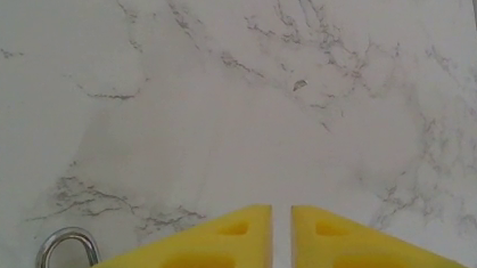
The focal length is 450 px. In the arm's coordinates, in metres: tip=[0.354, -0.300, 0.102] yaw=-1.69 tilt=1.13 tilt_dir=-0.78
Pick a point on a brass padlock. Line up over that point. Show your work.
Brass padlock: pixel (72, 233)
Where the gripper would land: (70, 220)
Error right in the image ≈ -0.001 m
Error up in the image ≈ -0.004 m
Image right, in the arm's axes = (cos(yaw), sin(yaw)) = (cos(-1.69), sin(-1.69)) = (-0.119, -0.993)
Image up, in the arm's axes = (-sin(yaw), cos(yaw)) = (0.993, -0.119)
Move = error right · image right + error up · image up = -0.001 · (-0.119, -0.993) + (-0.004) · (0.993, -0.119) = (-0.004, 0.001) m
New position = tip + move = (0.354, -0.300) + (-0.004, 0.001) = (0.350, -0.299) m
Length of the move = √((-0.004)² + 0.001²) = 0.004 m
Lined up before moving (within 0.02 m)? 0.004 < 0.02, so yes
